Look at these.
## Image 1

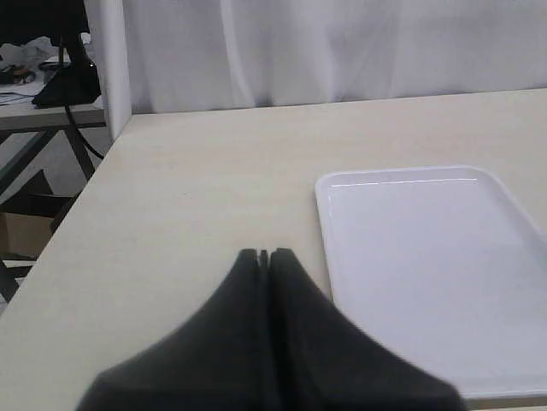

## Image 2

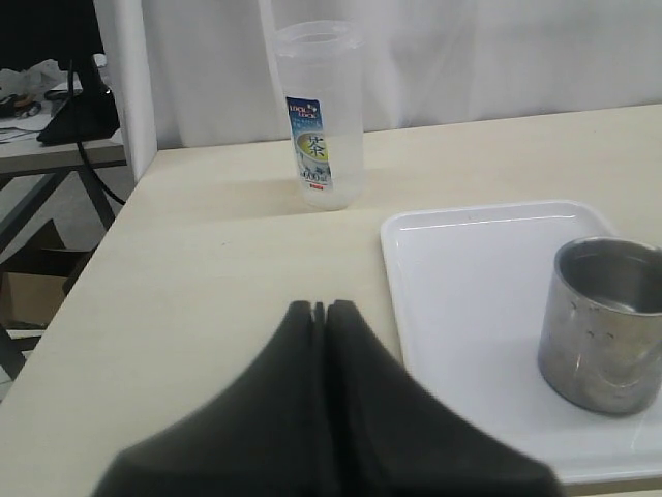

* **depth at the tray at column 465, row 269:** 42.0cm
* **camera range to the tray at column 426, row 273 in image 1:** 35.9cm
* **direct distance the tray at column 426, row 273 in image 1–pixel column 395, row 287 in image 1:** 3.3cm
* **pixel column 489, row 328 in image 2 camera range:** 36.4cm
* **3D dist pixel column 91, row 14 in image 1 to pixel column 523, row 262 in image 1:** 59.0cm
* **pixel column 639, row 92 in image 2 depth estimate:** 66.5cm
